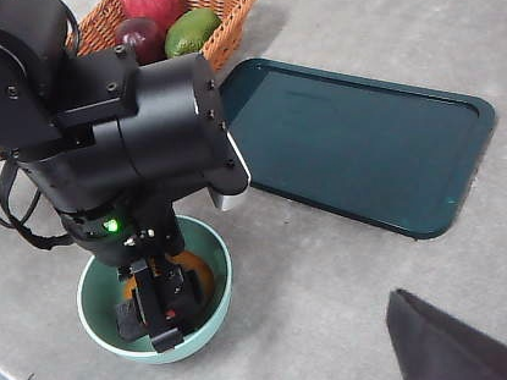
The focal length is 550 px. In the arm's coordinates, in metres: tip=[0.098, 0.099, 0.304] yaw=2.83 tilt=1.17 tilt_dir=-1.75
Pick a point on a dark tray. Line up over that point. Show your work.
Dark tray: at (359, 147)
Going straight down, the gripper lands: below the picture
Error right in the picture: about 0.086 m
Error up in the picture: about 0.313 m
Picture right, in the arm's axes = (cos(yaw), sin(yaw)) = (cos(2.83), sin(2.83)) = (-0.952, 0.307)
Picture up, in the arm's axes = (-sin(yaw), cos(yaw)) = (-0.307, -0.952)
Move = error right * picture right + error up * picture up = 0.086 * (-0.952, 0.307) + 0.313 * (-0.307, -0.952) = (-0.178, -0.272) m
Goal = tip + move = (0.098, 0.099) + (-0.178, -0.272) = (-0.080, -0.173) m
Distance to move = sqrt((-0.178)^2 + (-0.272)^2) = 0.325 m
Already lined up (within 0.02 m)? 0.325 >= 0.02, so no
